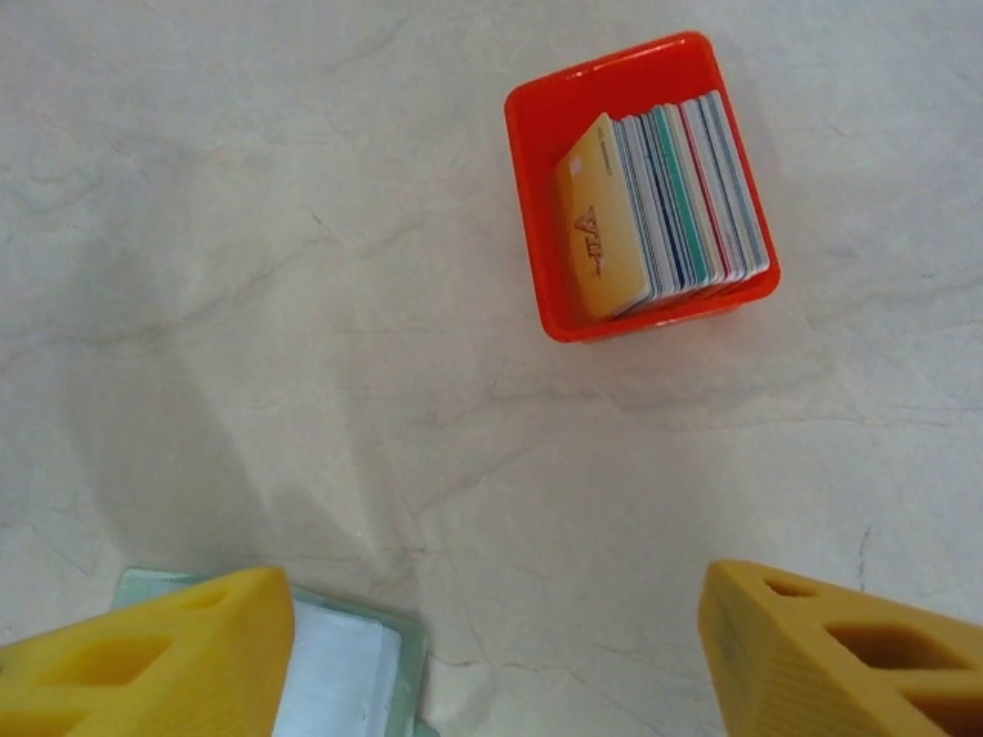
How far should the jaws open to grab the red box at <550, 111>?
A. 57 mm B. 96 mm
B
